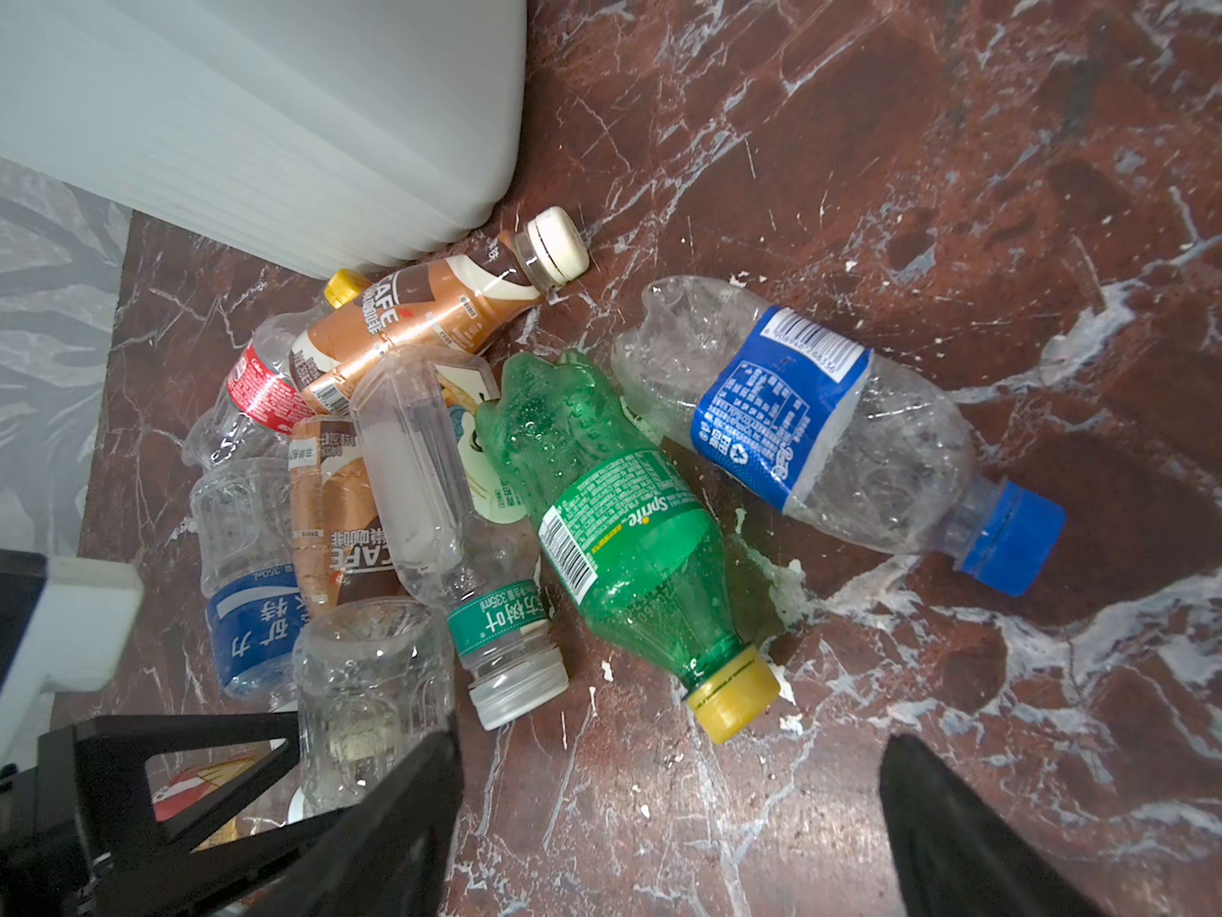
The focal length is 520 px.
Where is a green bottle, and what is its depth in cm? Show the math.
Pixel: (629, 533)
Edges: (502, 377), (758, 714)
Size in the image = √((758 - 502)² + (714 - 377)²) = 423 px
True size ≈ 15.2 cm
Distance = focal length · true size / size in the image = 520 · 15.2 / 423 = 18.7 cm
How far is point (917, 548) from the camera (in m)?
0.16
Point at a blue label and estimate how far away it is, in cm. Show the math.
Pixel: (771, 399)
Edges: (731, 473), (818, 325)
Size in the image = √((818 - 731)² + (473 - 325)²) = 172 px
True size ≈ 5.9 cm
Distance = focal length · true size / size in the image = 520 · 5.9 / 172 = 17.8 cm
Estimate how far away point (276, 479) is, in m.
0.31
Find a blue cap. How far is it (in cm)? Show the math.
Pixel: (1006, 558)
Edges: (991, 586), (1039, 496)
Size in the image = √((1039 - 991)² + (586 - 496)²) = 102 px
True size ≈ 2.9 cm
Distance = focal length · true size / size in the image = 520 · 2.9 / 102 = 14.8 cm
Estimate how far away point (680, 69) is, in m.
0.27
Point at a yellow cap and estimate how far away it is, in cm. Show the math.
Pixel: (736, 695)
Edges: (700, 722), (769, 668)
Size in the image = √((769 - 700)² + (722 - 668)²) = 88 px
True size ≈ 2.8 cm
Distance = focal length · true size / size in the image = 520 · 2.8 / 88 = 16.5 cm
